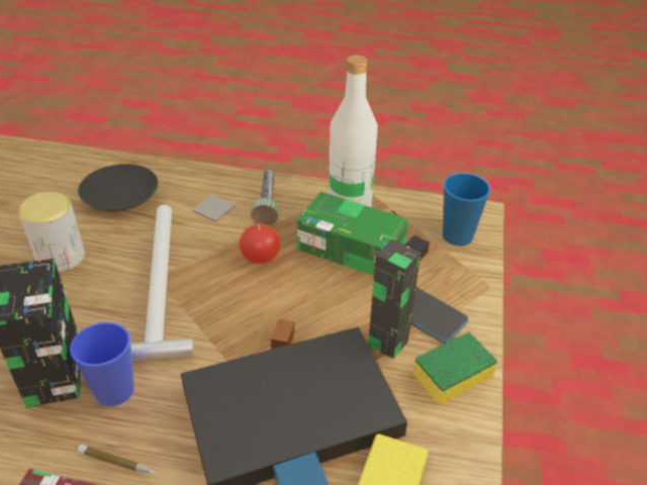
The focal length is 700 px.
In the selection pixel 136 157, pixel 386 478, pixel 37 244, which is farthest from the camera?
pixel 136 157

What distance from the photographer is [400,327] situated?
0.968 metres

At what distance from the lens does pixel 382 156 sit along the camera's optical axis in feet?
8.867

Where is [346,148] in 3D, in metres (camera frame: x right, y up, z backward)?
(0.037, 0.151, -1.114)

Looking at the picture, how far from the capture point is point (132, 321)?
1054 mm

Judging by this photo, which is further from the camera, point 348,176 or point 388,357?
point 348,176

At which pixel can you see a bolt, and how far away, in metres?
[265,205], 1.193 metres

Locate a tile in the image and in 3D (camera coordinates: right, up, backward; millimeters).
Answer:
[213,208], at (-194, 60, -1251)

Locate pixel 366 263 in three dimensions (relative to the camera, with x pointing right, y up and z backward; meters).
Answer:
(0.069, -0.033, -1.121)

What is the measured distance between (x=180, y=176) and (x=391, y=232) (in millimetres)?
449

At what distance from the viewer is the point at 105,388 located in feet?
2.977

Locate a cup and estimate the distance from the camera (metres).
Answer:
[101,349], 0.942 metres

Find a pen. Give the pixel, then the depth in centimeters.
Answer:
(112, 459), 87.1 centimeters

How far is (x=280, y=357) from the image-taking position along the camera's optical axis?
0.963 metres

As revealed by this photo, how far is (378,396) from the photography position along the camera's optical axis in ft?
2.999

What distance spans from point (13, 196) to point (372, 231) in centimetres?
65.2

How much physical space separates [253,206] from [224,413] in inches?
16.33

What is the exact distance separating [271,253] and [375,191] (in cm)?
28.2

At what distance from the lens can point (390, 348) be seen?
3.252ft

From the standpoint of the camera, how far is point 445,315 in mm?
1057

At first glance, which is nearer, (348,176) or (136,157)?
(348,176)
